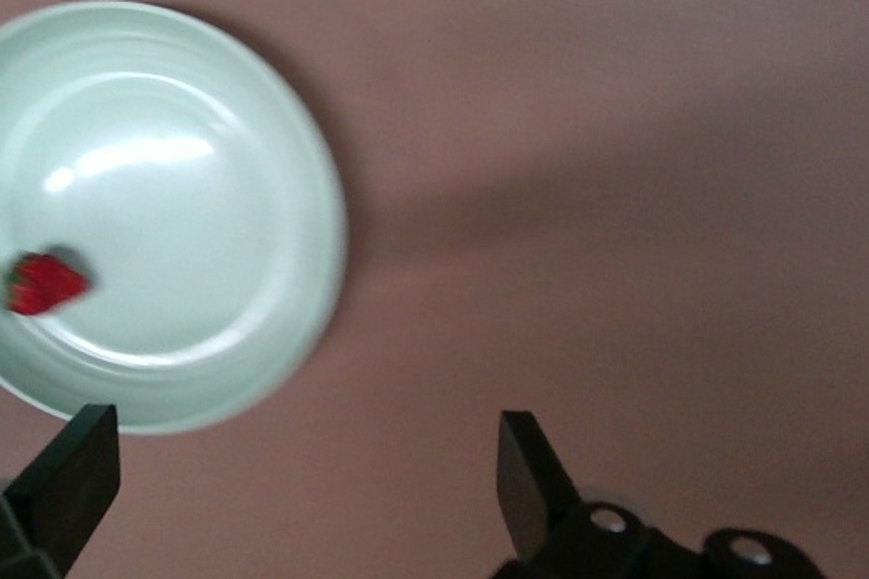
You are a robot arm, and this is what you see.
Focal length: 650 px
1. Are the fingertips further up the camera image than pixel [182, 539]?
Yep.
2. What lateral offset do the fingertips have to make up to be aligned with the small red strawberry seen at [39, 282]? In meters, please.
Left 0.133 m.
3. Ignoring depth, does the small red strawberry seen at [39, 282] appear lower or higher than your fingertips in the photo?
Higher.
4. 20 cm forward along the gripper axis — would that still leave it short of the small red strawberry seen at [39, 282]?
Nope.
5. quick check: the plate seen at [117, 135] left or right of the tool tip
Left.
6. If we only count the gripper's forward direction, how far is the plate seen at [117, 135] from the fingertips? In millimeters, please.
~146 mm.
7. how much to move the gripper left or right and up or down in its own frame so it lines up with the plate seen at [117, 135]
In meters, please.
Left 0.099 m; up 0.081 m.
